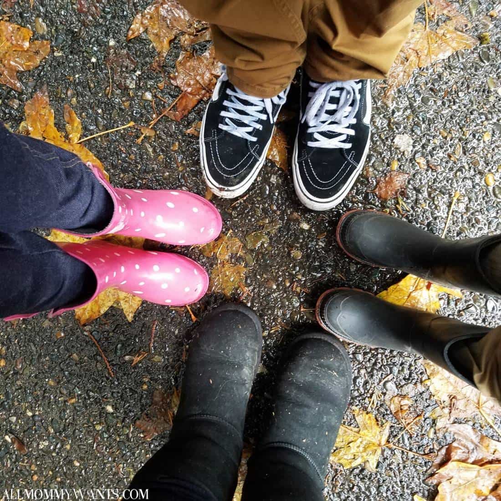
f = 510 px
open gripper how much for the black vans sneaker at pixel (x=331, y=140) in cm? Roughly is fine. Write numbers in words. ten centimetres
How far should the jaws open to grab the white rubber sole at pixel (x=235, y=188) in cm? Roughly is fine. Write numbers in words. nine centimetres
